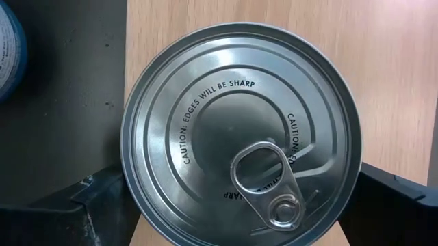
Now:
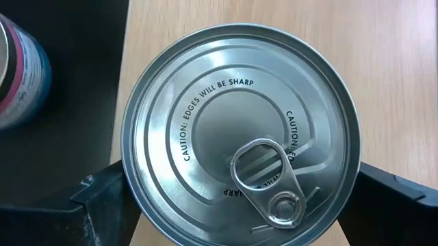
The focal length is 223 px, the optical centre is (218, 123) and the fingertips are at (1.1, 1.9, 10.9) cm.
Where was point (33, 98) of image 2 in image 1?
[10, 72]
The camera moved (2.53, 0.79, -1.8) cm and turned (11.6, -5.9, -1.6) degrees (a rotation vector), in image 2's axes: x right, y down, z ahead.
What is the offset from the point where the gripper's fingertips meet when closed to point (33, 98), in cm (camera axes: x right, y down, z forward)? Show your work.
Same point in image 1: (10, 72)
Lens distortion: too large to triangulate
Depth ~ 15.2 cm
Right of the camera ~ -12.8 cm
Down from the camera ~ -1.7 cm
From the fingertips = (right, down, depth) - fingertips = (-12.8, -1.7, 15.2) - (1.1, 1.9, 10.9) = (-13.9, -3.6, 4.3) cm
Between the fingers? no
